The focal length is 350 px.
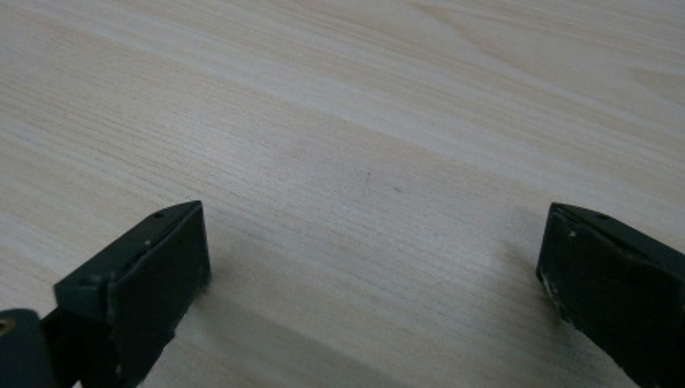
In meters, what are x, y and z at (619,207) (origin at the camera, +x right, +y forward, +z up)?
(0.087, 0.109, -0.004)

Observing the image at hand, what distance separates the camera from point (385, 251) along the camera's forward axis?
0.103 meters

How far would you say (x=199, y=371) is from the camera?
0.088 m

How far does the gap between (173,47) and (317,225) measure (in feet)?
0.317

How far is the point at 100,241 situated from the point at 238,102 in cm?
6.3

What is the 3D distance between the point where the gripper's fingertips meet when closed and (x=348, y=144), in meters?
0.025

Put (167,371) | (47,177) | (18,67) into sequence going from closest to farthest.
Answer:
(167,371) < (47,177) < (18,67)

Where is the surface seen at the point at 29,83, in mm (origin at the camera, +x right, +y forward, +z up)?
(-117, 131, 42)

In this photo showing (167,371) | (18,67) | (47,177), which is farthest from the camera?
(18,67)

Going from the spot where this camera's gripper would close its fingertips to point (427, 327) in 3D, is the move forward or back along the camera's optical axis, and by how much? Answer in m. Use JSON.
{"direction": "back", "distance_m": 0.019}

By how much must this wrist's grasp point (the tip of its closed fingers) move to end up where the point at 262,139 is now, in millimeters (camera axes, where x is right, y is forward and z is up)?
(-36, 7, 25)

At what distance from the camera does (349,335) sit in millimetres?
93

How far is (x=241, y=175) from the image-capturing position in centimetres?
11.3

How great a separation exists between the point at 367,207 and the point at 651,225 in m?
0.087

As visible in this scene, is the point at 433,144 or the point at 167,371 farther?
the point at 433,144

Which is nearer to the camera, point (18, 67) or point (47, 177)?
point (47, 177)

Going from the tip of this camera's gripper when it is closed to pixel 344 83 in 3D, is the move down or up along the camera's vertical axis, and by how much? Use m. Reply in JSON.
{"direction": "up", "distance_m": 0.048}

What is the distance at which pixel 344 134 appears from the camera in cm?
12.1

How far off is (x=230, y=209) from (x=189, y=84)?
5.5 cm

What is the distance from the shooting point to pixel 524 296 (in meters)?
0.097

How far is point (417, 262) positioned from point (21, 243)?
0.116 meters

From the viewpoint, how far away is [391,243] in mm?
104

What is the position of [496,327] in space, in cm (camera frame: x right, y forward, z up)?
(4.1, 9.3, -3.6)

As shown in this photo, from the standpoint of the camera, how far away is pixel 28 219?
10.6 cm

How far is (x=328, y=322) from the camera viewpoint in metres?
0.094

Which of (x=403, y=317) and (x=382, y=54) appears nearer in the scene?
(x=403, y=317)

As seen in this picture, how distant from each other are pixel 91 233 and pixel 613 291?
0.433 feet
